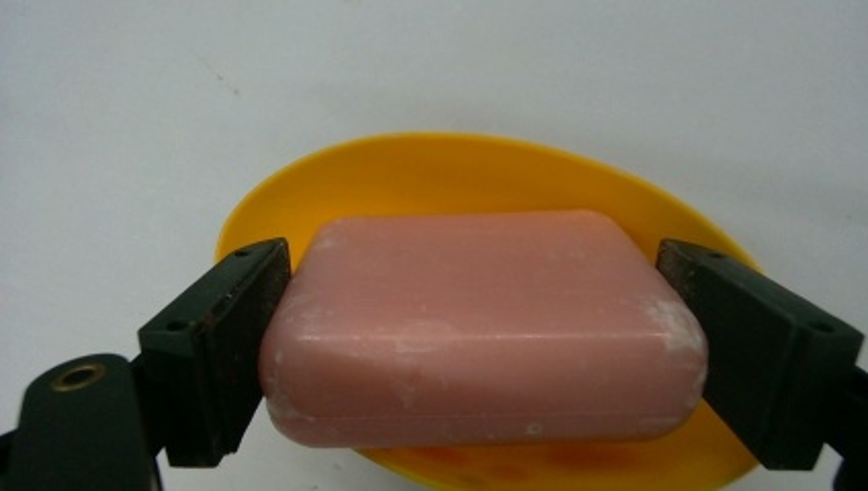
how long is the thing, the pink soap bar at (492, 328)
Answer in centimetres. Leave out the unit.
6.8
